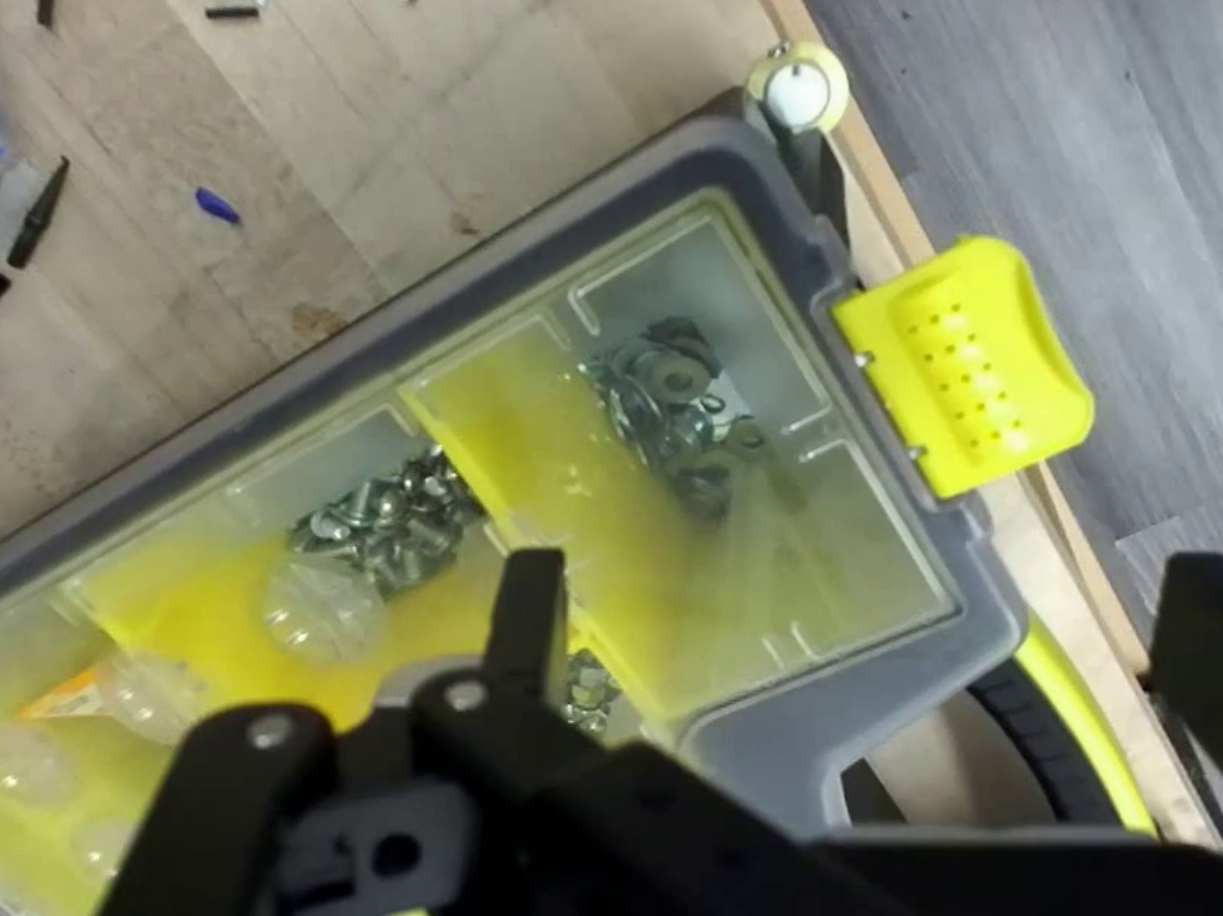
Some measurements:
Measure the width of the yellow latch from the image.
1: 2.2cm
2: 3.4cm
2: 3.4cm
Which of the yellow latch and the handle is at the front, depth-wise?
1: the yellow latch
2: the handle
1: the yellow latch
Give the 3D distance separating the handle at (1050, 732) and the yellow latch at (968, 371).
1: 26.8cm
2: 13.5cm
2: 13.5cm
